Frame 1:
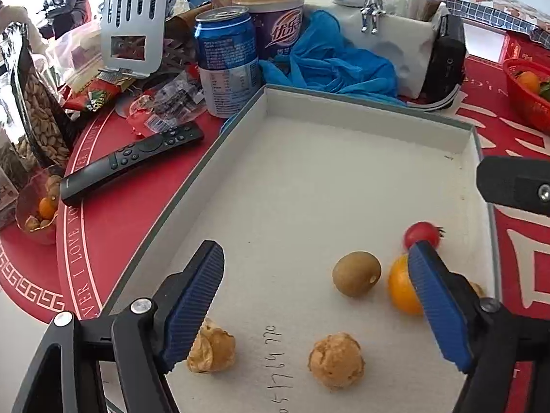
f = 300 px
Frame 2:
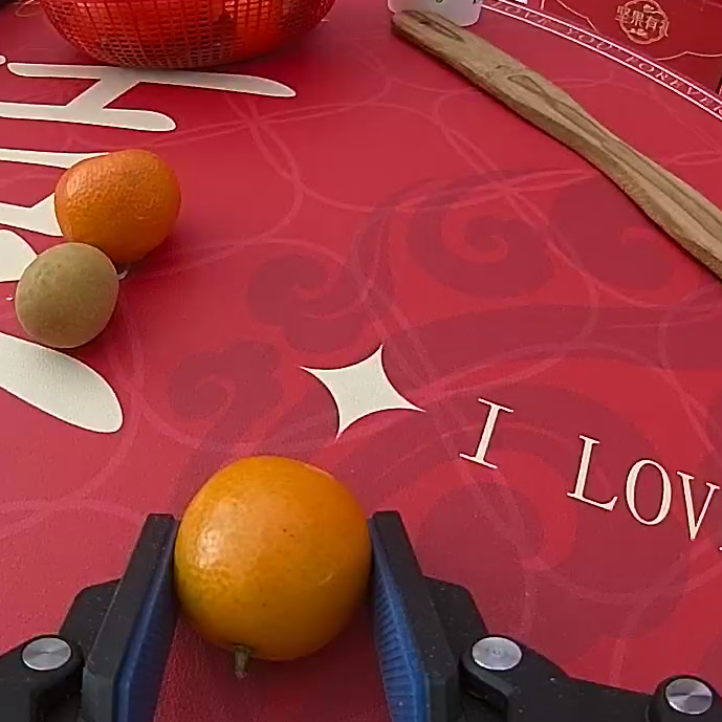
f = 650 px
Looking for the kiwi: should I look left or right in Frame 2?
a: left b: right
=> a
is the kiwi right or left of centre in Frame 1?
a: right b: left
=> a
